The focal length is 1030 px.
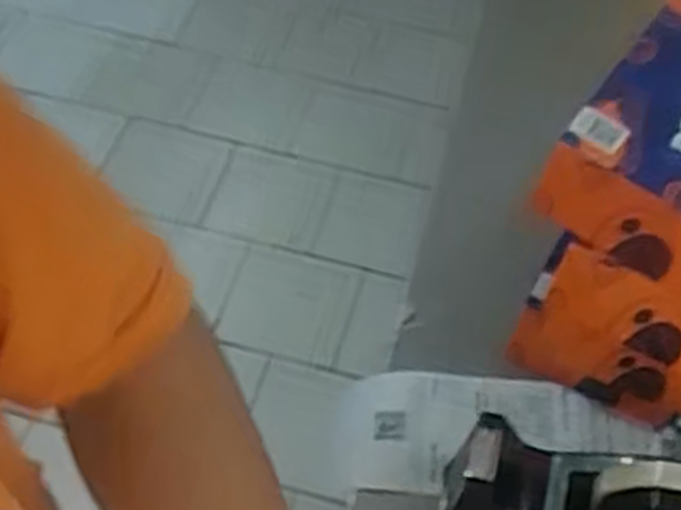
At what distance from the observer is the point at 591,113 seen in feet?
1.649

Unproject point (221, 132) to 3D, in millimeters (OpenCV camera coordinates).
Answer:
(-233, -240, 2018)

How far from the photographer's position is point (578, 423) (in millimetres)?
638

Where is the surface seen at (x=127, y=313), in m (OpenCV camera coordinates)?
(-0.082, 0.023, 0.402)

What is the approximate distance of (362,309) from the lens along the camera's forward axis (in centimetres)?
179.4

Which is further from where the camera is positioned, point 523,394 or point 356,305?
point 356,305

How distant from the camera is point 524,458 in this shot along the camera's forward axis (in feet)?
1.872

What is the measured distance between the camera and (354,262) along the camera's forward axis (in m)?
1.802

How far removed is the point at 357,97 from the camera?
2.002 m

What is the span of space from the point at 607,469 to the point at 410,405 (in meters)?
0.134

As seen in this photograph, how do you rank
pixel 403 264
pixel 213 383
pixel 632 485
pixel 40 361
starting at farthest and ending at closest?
pixel 403 264 → pixel 632 485 → pixel 213 383 → pixel 40 361

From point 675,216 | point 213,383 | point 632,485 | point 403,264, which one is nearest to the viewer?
point 213,383

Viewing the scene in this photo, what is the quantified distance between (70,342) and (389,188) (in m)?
1.517

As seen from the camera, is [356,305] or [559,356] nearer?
[559,356]

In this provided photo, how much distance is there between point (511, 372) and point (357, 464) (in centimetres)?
11.8

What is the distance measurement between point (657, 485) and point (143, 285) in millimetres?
283

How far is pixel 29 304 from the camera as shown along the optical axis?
367 millimetres

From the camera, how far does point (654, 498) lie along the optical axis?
519mm

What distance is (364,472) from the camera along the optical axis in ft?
2.030

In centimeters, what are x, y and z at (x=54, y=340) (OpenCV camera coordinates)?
(-10.5, 3.1, 38.3)

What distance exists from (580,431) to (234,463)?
0.286 m

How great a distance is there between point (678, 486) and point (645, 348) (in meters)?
0.075

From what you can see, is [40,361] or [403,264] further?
[403,264]
